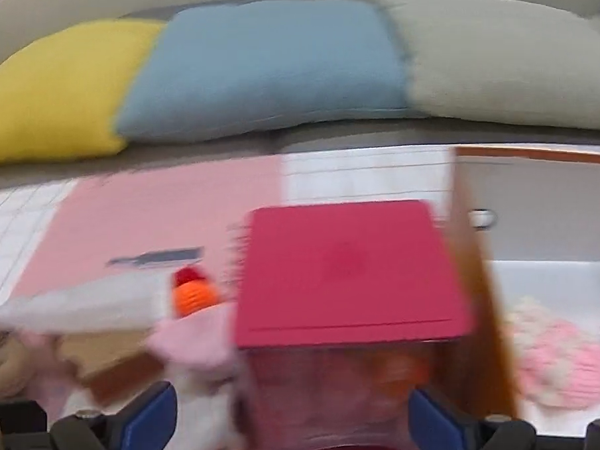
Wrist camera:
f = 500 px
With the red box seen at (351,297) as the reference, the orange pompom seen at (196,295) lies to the left in the picture.
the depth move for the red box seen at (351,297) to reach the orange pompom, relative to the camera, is farther
